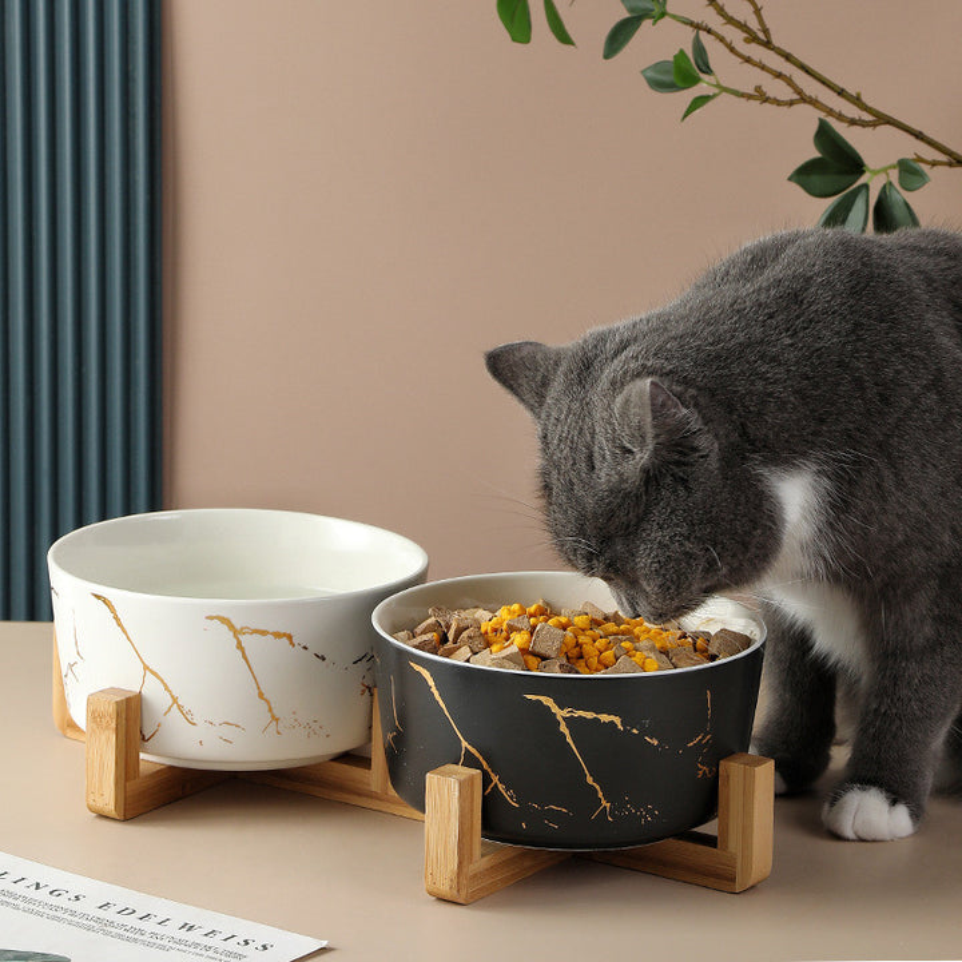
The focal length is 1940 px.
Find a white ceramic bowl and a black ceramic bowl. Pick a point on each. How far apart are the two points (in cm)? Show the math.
White ceramic bowl: pixel (230, 629), depth ≈ 82.3 cm
Black ceramic bowl: pixel (563, 722), depth ≈ 75.9 cm
Difference in the image plane ≈ 14.2 cm
Depth difference = 82.3 − 75.9 = 6.4 cm
Distance = √(difference in the image plane² + depth difference²) = √(14.2² + 6.4²) = 15.6 cm
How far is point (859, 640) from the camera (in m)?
0.87
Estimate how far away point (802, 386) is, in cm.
80.0
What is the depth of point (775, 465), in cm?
79.3
